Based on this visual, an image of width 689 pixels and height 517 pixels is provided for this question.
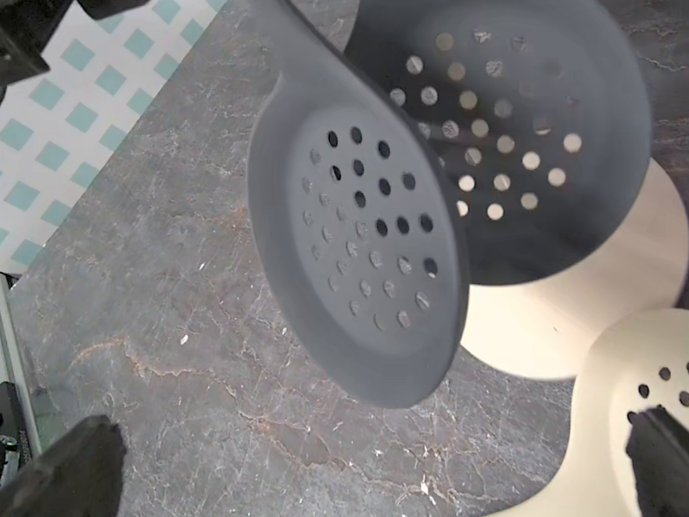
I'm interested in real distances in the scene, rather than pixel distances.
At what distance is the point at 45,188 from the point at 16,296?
13.6cm

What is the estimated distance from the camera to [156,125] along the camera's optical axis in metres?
0.65

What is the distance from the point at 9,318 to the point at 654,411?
0.73m

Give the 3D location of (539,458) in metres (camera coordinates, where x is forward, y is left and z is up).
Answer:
(0.265, -0.094, -0.086)

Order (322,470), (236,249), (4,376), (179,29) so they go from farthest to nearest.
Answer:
1. (179,29)
2. (4,376)
3. (236,249)
4. (322,470)

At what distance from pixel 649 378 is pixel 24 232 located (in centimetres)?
75.9

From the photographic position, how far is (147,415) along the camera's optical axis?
44.5 cm

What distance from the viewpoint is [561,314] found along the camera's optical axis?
278mm

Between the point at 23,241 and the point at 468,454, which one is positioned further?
the point at 23,241

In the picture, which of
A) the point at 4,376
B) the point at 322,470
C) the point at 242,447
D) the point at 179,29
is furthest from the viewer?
the point at 179,29

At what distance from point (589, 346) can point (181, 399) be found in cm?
30.0

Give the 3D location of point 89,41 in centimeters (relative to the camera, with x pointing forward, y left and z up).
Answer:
(67.2, 33.4, 26.8)

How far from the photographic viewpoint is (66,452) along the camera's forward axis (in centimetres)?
9.2

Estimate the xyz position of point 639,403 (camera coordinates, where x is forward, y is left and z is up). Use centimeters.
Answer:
(23.5, -12.9, -5.7)

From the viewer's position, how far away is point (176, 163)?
58.7cm

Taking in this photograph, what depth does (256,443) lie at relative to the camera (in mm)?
370

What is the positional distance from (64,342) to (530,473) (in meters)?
0.47

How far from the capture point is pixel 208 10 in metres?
0.74

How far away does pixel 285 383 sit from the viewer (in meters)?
0.37

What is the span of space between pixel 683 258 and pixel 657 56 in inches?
4.84

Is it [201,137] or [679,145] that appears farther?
[201,137]

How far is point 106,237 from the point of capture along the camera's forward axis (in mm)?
608
